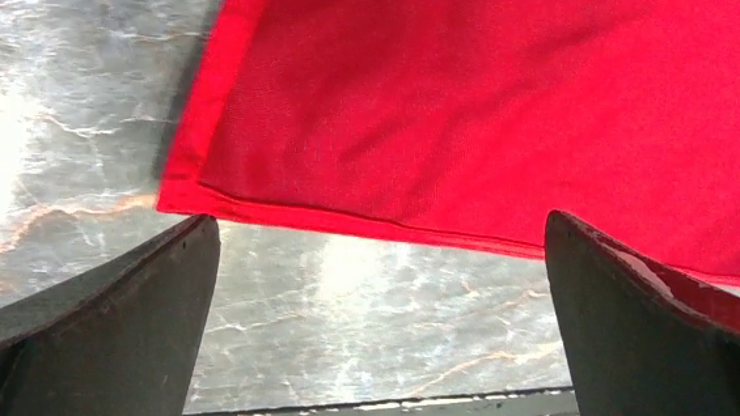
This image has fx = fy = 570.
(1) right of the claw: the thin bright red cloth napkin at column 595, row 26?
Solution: yep
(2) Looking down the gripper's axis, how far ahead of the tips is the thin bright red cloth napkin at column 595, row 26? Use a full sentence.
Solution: The remaining forward travel before the fingers are even with the thin bright red cloth napkin at column 595, row 26 is 5.4cm.
